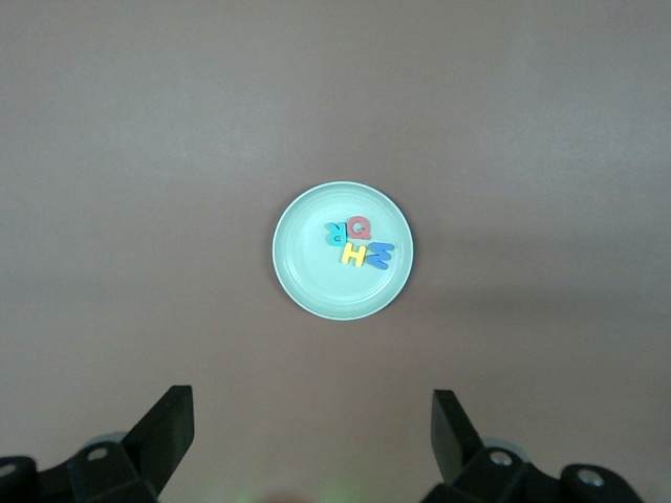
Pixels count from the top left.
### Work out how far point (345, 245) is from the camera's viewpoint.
58.9 centimetres

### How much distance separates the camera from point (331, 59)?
55.4 centimetres

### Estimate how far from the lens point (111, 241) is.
60.5 centimetres

